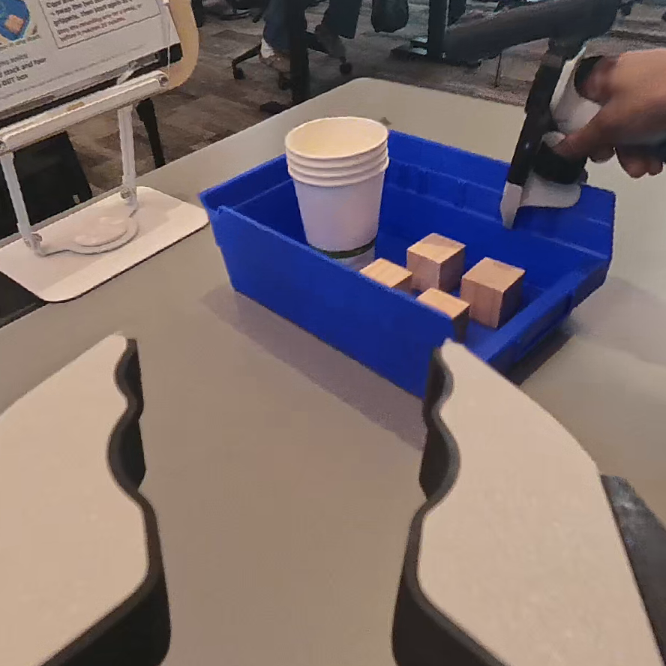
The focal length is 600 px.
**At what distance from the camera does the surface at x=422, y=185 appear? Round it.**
62 centimetres

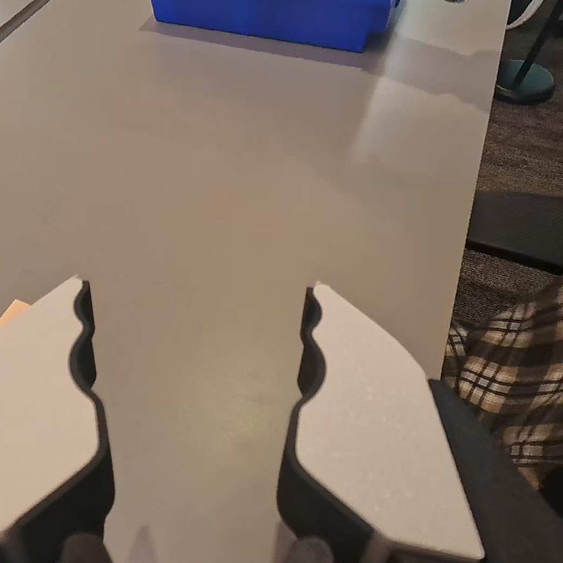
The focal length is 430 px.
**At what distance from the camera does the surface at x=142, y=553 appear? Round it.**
22 centimetres

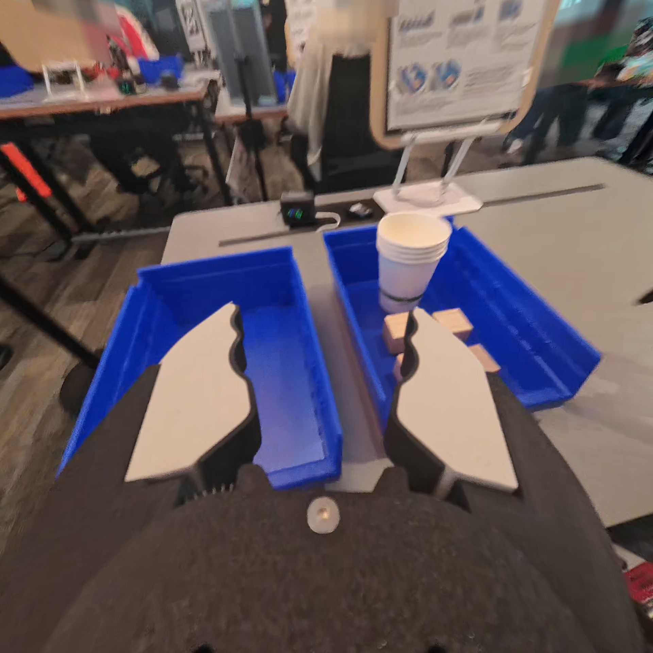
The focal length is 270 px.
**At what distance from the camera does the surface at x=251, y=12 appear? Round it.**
96 centimetres

